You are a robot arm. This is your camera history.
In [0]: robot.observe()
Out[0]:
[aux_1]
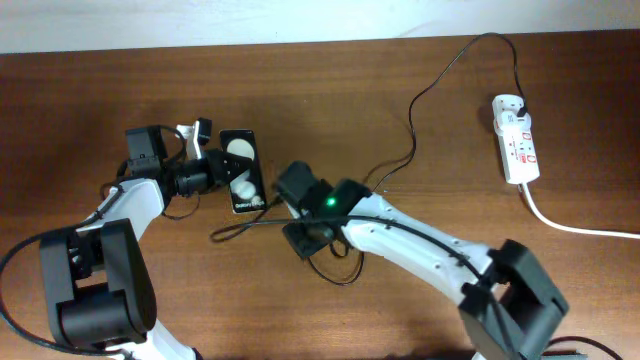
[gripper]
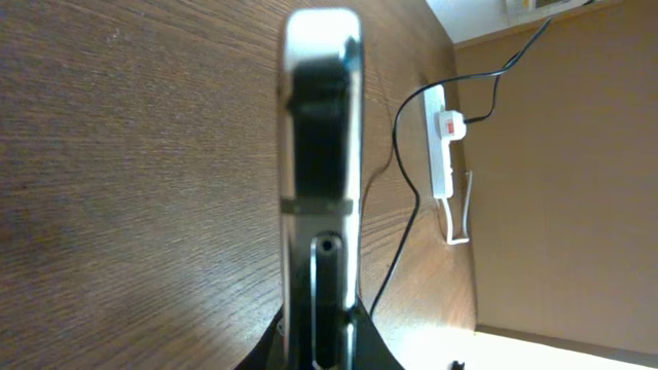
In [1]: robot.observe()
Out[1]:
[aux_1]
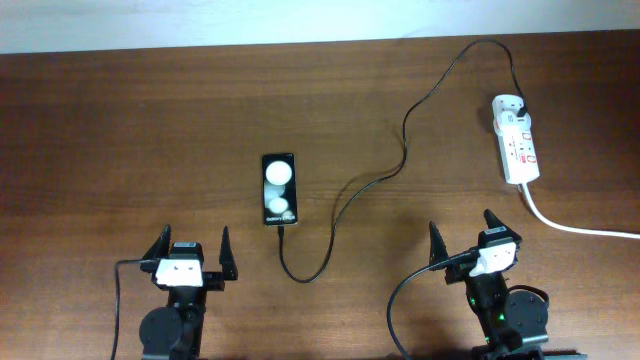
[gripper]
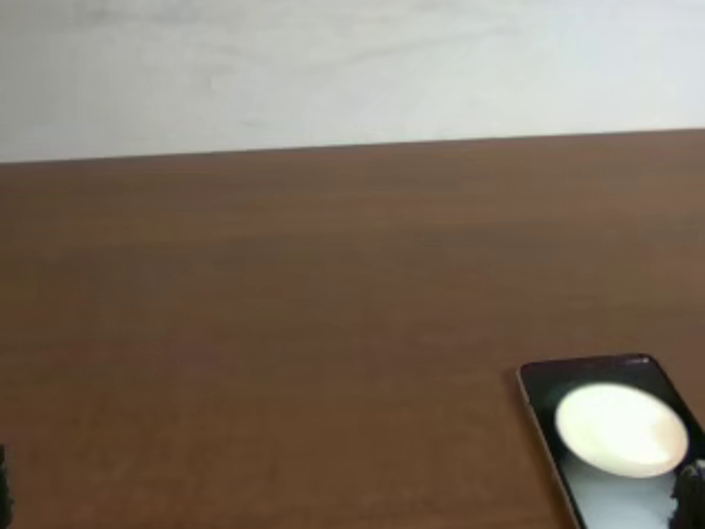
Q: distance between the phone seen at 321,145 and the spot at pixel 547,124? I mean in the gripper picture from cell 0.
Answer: 93.3 centimeters.
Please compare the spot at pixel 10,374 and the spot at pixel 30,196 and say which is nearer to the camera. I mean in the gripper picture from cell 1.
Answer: The spot at pixel 10,374.
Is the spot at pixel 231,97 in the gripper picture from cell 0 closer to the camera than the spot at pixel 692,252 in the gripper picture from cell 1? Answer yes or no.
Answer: Yes.
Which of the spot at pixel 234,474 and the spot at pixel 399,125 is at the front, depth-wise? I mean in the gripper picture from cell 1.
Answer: The spot at pixel 234,474.
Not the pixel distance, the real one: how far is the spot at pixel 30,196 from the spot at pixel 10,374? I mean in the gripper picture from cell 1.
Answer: 22.1 centimeters.
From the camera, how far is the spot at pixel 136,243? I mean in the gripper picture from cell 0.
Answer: 14.8 centimeters.
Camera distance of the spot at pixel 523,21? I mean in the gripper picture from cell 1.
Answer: 57.6 centimeters.
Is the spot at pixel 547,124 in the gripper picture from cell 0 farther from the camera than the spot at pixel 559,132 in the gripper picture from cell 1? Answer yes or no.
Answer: Yes.
